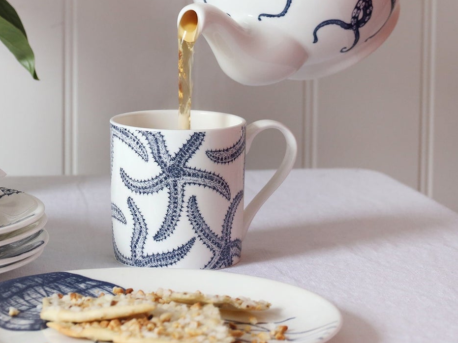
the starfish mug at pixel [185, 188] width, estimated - 11.5 cm
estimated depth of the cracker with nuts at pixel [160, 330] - 61.9 cm
